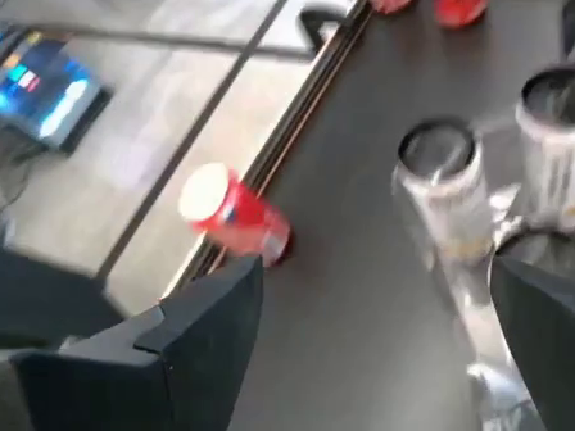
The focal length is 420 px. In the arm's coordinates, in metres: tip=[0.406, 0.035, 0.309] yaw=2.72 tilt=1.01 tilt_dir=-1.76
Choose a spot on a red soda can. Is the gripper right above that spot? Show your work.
Red soda can: at (223, 211)
Spot straight below the gripper: (478, 425)
Error right in the image ≈ -0.186 m
Error up in the image ≈ 0.170 m
Image right, in the arm's axes = (cos(yaw), sin(yaw)) = (cos(2.72), sin(2.72)) = (-0.912, 0.409)
Image up, in the arm's axes = (-sin(yaw), cos(yaw)) = (-0.409, -0.912)
Move = error right × image right + error up × image up = -0.186 × (-0.912, 0.409) + 0.170 × (-0.409, -0.912) = (0.100, -0.231) m
New position = tip + move = (0.406, 0.035) + (0.100, -0.231) = (0.506, -0.196) m
Length of the move = √(0.100² + (-0.231)²) = 0.252 m
Lined up (within 0.02 m)? 0.252 ≥ 0.02, so no
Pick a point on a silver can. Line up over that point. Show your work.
Silver can: at (565, 108)
Spot straight below the gripper: (478, 425)
Error right in the image ≈ 0.097 m
Error up in the image ≈ 0.153 m
Image right, in the arm's axes = (cos(yaw), sin(yaw)) = (cos(2.72), sin(2.72)) = (-0.912, 0.409)
Image up, in the arm's axes = (-sin(yaw), cos(yaw)) = (-0.409, -0.912)
Move = error right × image right + error up × image up = 0.097 × (-0.912, 0.409) + 0.153 × (-0.409, -0.912) = (-0.151, -0.100) m
New position = tip + move = (0.406, 0.035) + (-0.151, -0.100) = (0.255, -0.065) m
Length of the move = √((-0.151)² + (-0.100)²) = 0.181 m
Already lined up (within 0.02 m)? 0.181 ≥ 0.02, so no
